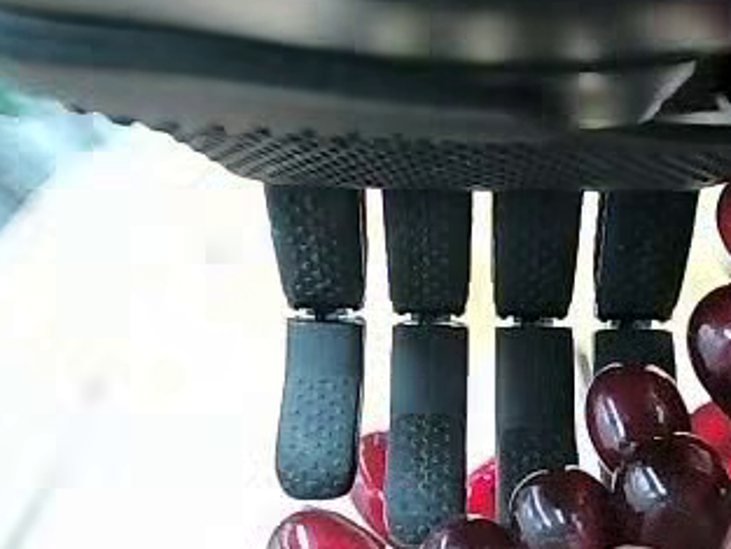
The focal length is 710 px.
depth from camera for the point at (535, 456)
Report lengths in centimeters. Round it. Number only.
12
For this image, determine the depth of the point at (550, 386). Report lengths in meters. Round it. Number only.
0.13
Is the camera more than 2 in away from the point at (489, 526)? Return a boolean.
True
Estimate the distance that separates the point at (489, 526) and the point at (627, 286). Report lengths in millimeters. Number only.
56
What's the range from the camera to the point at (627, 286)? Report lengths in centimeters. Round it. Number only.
13
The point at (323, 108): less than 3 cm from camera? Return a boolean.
False
